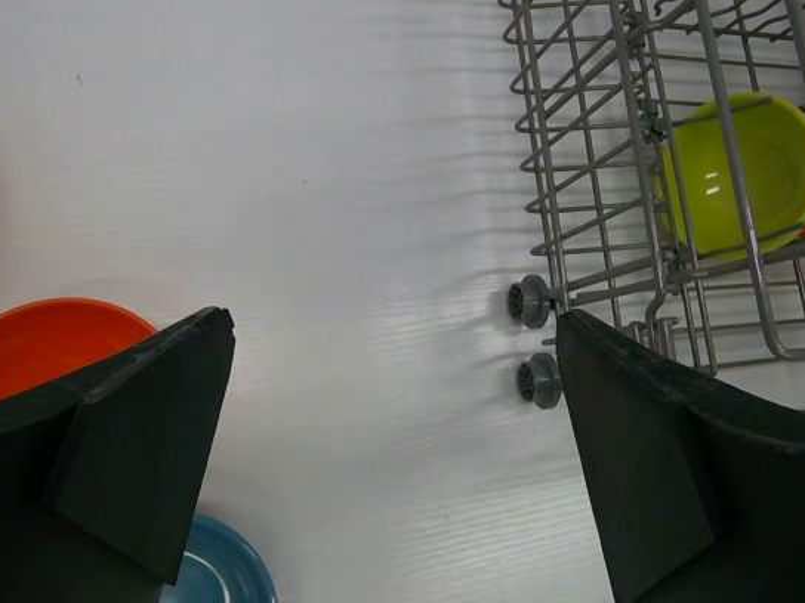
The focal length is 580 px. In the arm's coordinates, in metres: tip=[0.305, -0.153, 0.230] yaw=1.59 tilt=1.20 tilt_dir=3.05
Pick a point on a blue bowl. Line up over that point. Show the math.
Blue bowl: at (222, 569)
Where the gripper would land: (313, 386)
Offset right in the picture ≈ -0.045 m
Offset up in the picture ≈ -0.096 m
Picture right, in the arm's axes = (cos(yaw), sin(yaw)) = (cos(1.59), sin(1.59)) = (-0.019, 1.000)
Picture up, in the arm's axes = (-sin(yaw), cos(yaw)) = (-1.000, -0.019)
Move = offset right × picture right + offset up × picture up = -0.045 × (-0.019, 1.000) + (-0.096) × (-1.000, -0.019) = (0.097, -0.043) m
Target = tip + move = (0.305, -0.153) + (0.097, -0.043) = (0.402, -0.196) m
Distance to move = √(0.097² + (-0.043)²) = 0.106 m
Lined up already (within 0.02 m)? 0.106 ≥ 0.02, so no
